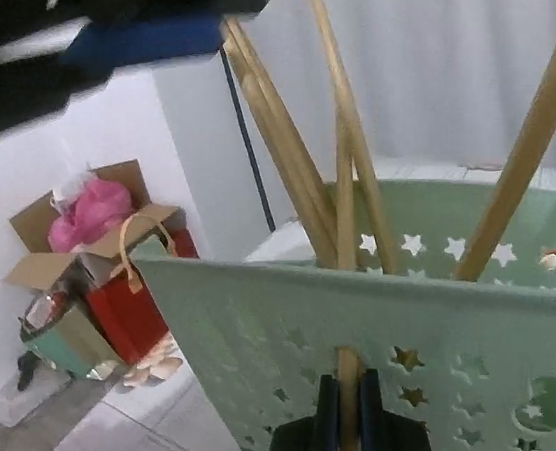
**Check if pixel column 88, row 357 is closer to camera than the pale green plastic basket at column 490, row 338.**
no

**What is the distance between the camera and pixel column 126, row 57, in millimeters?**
Maybe 133 millimeters.

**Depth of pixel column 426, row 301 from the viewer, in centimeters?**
The depth is 9.5 centimeters.

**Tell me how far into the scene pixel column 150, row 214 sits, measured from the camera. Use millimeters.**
Estimated at 1183 millimeters.

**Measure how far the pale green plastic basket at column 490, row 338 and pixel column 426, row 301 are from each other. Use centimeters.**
About 1.8 centimeters.

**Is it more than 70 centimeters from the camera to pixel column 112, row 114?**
yes

